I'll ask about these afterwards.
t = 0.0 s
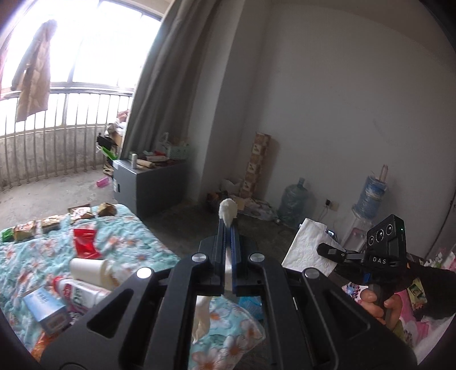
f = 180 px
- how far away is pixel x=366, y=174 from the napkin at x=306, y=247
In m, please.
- ~1.79 metres
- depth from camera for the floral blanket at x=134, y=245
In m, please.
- ~0.40 metres
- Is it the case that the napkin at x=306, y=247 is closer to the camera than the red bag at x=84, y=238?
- yes
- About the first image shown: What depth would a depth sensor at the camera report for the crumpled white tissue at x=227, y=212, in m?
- ~0.11 metres
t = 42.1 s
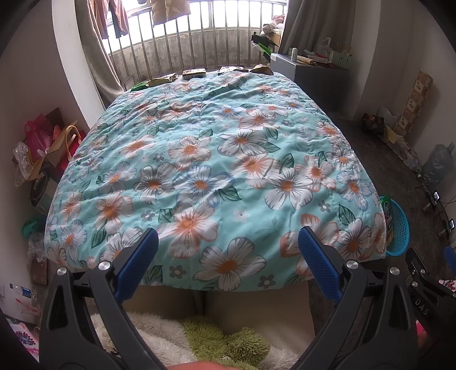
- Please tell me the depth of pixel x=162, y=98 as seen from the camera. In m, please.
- ~0.38 metres
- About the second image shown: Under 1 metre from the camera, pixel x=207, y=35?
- no
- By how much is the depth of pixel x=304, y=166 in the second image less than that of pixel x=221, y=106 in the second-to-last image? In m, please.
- 1.27 metres
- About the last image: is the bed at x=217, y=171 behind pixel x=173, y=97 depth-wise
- no
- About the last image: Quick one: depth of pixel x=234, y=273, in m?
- ~0.16 metres
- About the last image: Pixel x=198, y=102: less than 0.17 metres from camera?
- no
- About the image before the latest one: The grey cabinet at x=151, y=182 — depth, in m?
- ~1.23 metres
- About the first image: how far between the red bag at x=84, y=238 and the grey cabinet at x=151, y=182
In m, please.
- ~0.96 metres
